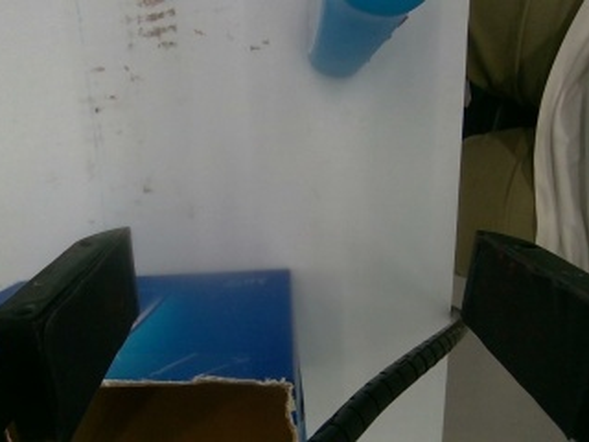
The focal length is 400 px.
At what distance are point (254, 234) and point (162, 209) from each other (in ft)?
0.273

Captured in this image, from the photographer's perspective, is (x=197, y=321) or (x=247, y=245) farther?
(x=247, y=245)

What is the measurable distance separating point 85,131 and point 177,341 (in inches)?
7.98

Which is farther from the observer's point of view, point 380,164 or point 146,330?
point 380,164

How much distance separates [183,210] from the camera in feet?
1.114

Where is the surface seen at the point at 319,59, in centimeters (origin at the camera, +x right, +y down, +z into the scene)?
(1.7, -11.6, 28.9)

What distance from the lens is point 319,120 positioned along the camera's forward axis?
33.2cm

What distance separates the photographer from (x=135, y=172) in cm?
33.0

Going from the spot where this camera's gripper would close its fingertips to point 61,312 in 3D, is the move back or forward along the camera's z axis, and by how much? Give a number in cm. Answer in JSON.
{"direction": "back", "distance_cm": 5.1}

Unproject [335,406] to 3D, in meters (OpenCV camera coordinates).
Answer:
(0.039, 0.177, 0.384)

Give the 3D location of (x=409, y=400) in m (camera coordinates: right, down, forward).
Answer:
(0.107, 0.169, 0.385)

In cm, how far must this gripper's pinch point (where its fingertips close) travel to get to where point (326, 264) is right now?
24.7

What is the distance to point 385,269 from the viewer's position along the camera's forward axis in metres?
0.361

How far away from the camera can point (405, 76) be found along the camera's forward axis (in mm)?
330

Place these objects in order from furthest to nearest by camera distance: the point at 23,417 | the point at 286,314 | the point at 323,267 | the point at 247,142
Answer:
the point at 323,267, the point at 247,142, the point at 286,314, the point at 23,417

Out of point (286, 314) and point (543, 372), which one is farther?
point (286, 314)

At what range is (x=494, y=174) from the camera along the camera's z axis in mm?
480

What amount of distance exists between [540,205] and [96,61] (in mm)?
459

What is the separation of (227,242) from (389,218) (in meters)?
0.142

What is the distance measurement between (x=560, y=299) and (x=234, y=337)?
18.9 cm

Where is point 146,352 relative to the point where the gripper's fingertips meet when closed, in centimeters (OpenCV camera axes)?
(-8.4, 6.8, 10.5)

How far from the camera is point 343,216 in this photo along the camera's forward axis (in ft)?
1.145

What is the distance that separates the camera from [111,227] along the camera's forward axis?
13.31 inches

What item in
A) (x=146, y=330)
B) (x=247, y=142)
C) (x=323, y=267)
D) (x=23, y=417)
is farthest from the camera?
(x=323, y=267)

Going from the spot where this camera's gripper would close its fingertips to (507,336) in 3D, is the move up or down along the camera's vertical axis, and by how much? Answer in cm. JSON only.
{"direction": "down", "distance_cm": 1.8}

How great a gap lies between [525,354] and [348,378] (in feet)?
1.048

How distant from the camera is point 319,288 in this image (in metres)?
0.361
